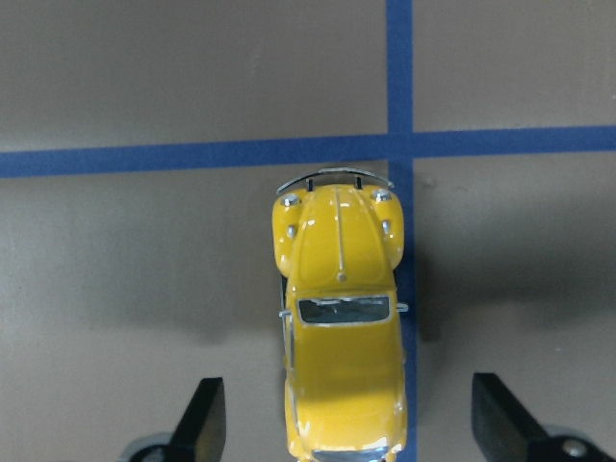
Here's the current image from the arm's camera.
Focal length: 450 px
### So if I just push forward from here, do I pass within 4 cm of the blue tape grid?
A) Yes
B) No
B) No

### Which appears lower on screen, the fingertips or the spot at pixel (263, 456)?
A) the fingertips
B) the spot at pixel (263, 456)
B) the spot at pixel (263, 456)

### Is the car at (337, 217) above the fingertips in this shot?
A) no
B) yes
B) yes

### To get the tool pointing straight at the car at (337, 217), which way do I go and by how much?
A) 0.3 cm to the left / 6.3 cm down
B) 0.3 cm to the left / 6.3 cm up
B) 0.3 cm to the left / 6.3 cm up

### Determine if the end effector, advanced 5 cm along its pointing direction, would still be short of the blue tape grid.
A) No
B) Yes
A) No

